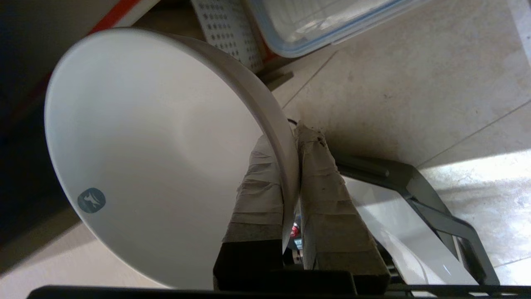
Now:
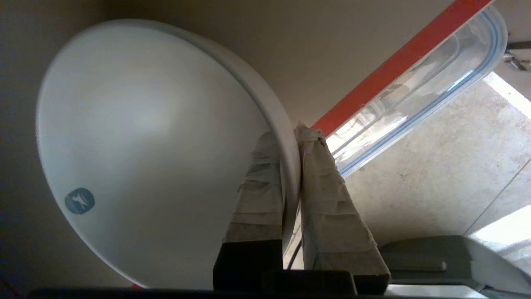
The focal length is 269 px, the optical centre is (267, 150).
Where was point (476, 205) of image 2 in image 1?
[438, 144]
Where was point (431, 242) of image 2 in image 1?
[384, 161]
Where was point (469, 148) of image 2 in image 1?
[460, 87]
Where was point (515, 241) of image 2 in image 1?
[454, 185]
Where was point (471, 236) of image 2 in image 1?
[421, 171]
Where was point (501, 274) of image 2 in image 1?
[429, 198]
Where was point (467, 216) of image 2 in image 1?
[426, 152]
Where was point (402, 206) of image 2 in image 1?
[373, 127]
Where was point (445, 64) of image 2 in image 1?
out of view
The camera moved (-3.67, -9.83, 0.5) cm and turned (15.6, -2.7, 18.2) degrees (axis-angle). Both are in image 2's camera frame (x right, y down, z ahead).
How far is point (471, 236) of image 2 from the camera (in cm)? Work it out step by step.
Match in image 1: (421, 171)
Lens distortion: small
Without the rotation = (421, 171) rotated by (-15.6, 2.7, -18.2) degrees = (455, 192)
Parallax in y = 192 - 236 = -44 px
Pixels from centre = 192 - 150 = 42 px
Depth = (focal length · move down - pixels from centre · move ahead) / parallax = (269 · (-9.83) - 42 · 0.5) / (-44) = (-2644.27 - 21) / (-44) = -2665.27 / (-44) = 60.6 cm
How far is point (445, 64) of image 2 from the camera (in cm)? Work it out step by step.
Match in image 1: out of view, so can't triangulate
Depth ≈ 27.8 cm
